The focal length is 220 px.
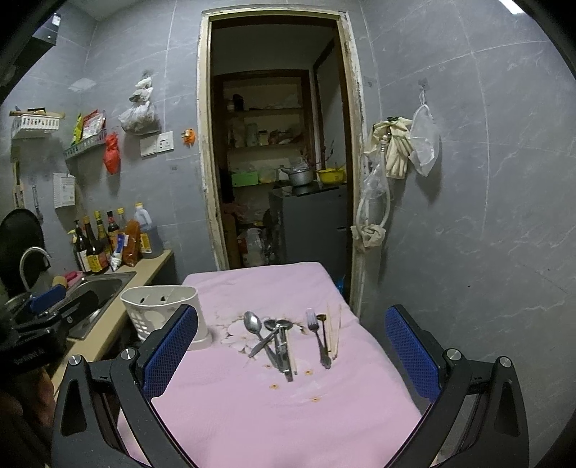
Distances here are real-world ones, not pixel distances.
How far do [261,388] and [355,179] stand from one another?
980 millimetres

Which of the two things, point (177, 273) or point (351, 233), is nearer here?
point (177, 273)

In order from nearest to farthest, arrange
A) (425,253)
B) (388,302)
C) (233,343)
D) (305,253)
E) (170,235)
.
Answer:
(233,343)
(425,253)
(170,235)
(388,302)
(305,253)

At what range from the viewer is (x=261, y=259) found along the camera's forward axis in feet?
6.604

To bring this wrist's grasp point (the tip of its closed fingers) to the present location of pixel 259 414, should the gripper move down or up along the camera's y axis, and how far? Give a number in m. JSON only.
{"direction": "down", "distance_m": 0.225}

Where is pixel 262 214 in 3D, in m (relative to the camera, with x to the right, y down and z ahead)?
(-0.272, -0.286, 2.208)

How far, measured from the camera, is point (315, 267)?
2.389 feet

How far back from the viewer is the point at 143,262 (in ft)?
2.698

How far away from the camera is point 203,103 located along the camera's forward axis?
2.547 ft

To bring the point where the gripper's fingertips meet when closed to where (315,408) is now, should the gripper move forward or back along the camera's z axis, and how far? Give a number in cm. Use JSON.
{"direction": "forward", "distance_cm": 13.9}

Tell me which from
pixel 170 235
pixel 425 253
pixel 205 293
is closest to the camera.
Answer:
pixel 205 293

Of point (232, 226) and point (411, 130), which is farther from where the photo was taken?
point (232, 226)

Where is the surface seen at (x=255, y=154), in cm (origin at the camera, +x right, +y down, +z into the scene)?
(-35.1, -89.6, 210.8)

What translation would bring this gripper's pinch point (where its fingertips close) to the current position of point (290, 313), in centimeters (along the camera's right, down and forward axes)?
(0.1, 13.3, 38.5)

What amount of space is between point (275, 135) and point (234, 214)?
0.909m

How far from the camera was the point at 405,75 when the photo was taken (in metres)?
0.608

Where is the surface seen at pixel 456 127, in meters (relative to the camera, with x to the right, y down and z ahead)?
(0.523, -0.364, 0.473)

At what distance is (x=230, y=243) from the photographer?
72.80 inches

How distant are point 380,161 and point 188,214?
0.867 metres

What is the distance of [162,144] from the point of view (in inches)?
31.11

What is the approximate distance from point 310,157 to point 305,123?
1.201 feet

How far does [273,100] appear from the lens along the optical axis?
1942mm

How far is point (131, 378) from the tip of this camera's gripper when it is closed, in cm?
9.7

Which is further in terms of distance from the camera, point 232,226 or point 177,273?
point 232,226

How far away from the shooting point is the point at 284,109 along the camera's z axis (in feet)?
6.376

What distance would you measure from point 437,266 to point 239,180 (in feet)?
5.896

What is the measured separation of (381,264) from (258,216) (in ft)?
4.579
